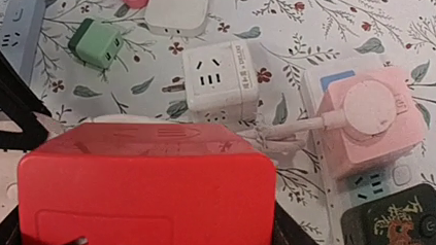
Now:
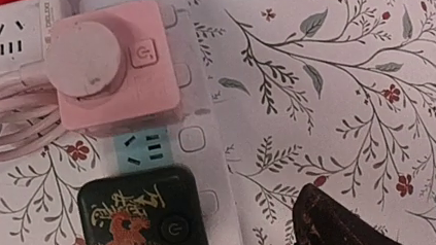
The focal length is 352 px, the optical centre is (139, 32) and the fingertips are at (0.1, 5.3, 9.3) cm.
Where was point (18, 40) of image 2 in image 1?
[216, 74]
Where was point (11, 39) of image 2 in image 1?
[210, 73]
